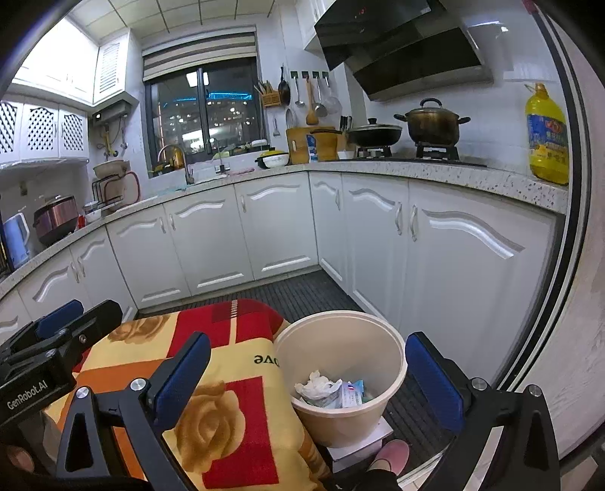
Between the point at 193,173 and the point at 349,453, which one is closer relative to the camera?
the point at 349,453

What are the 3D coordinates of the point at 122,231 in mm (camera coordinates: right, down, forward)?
(-1163, -236, 1144)

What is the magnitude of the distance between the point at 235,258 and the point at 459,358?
134.6 centimetres

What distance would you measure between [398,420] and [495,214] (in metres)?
0.689

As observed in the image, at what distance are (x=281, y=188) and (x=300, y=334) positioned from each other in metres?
1.092

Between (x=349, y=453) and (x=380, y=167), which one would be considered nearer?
(x=349, y=453)

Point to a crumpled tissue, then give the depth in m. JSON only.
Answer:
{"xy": [316, 389], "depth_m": 0.518}

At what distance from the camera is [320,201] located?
132.0 cm

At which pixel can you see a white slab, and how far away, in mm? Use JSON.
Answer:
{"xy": [363, 446], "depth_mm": 428}

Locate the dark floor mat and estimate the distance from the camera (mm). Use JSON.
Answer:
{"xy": [303, 295], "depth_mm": 1441}

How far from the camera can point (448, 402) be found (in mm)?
62

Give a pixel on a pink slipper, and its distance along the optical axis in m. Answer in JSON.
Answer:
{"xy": [393, 455], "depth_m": 0.474}

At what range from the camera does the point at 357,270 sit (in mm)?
1110

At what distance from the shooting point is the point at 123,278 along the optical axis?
125.0 centimetres

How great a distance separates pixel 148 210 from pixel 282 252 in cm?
93.5

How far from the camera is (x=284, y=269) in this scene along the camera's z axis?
1.607m

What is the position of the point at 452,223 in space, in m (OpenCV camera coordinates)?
(0.367, -0.111, 0.489)

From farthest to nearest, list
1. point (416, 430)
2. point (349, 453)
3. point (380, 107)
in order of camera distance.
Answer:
point (380, 107), point (416, 430), point (349, 453)

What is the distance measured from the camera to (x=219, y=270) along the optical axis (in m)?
1.475

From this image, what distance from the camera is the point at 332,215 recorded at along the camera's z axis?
4.019ft

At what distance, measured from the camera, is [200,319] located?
0.445 m

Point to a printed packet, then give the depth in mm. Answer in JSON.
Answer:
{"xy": [352, 397], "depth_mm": 452}

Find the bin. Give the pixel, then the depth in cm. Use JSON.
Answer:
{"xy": [340, 427], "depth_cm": 34.4}
